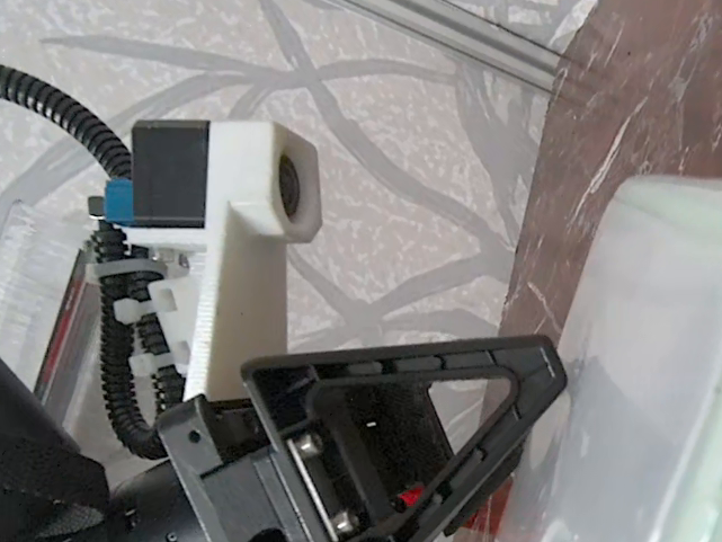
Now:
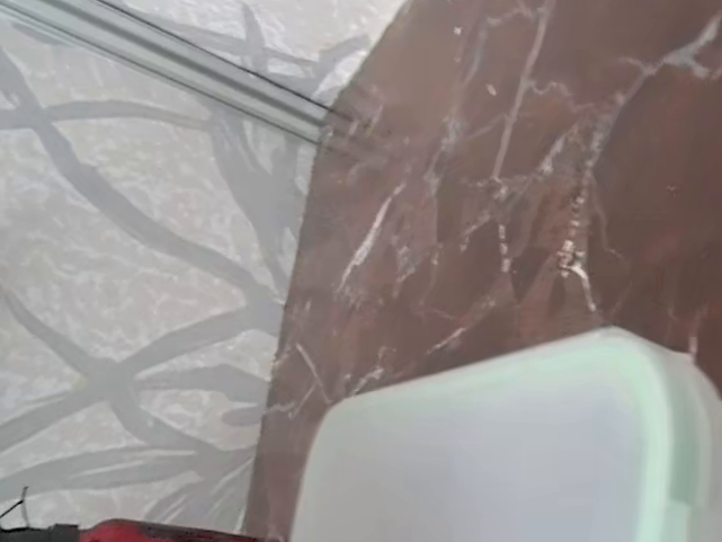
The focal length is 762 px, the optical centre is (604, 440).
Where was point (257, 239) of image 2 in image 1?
[492, 188]
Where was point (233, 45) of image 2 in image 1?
out of view
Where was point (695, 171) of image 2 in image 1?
out of view
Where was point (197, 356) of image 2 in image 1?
[436, 300]
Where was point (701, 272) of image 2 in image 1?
out of view
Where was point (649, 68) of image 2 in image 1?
out of view
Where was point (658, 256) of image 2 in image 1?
out of view
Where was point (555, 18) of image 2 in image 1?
out of view
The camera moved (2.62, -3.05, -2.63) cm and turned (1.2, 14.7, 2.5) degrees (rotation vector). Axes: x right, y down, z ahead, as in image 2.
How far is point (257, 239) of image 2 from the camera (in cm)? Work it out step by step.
In image 1: (492, 188)
Lens distortion: small, but non-square pixels can throw off triangulation
Depth ≈ 77.5 cm
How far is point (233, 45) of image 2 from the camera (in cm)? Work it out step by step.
In image 1: out of view, so can't triangulate
Depth ≈ 71.7 cm
